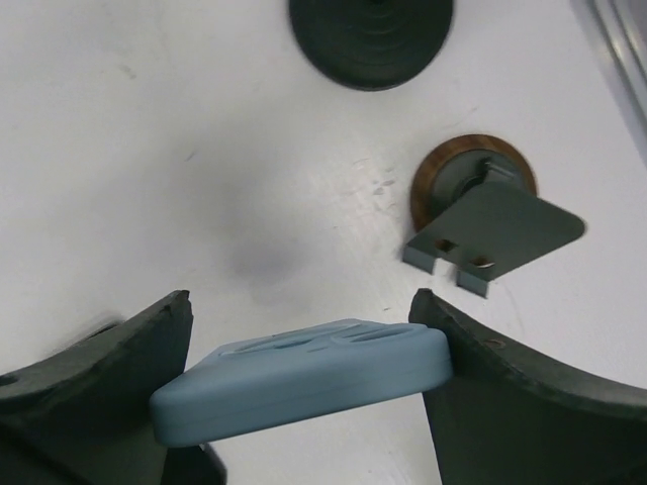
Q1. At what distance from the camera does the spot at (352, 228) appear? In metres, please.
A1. 0.318 metres.

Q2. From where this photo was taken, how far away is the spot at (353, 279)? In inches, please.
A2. 12.7 inches.

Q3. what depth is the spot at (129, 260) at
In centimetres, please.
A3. 30.1 centimetres.

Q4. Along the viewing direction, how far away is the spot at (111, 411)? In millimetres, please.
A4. 83 millimetres.

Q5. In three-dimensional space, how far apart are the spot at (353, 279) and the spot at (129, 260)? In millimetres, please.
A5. 160 millimetres.

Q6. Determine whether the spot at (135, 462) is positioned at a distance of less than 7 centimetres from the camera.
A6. No.

